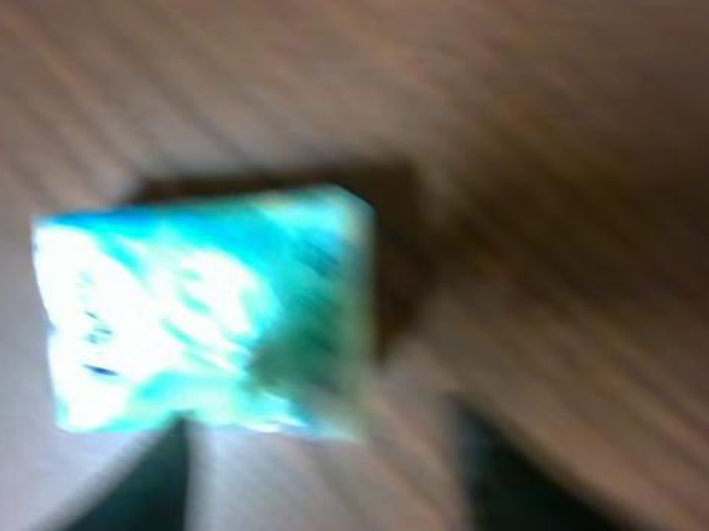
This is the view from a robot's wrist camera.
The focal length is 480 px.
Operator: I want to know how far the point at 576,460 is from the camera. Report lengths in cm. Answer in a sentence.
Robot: Relative to the camera, the point at 576,460 sits at a depth of 13.0 cm.
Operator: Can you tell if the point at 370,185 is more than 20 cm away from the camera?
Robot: No
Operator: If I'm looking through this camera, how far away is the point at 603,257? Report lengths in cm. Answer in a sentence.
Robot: The scene depth at the point at 603,257 is 11.6 cm.
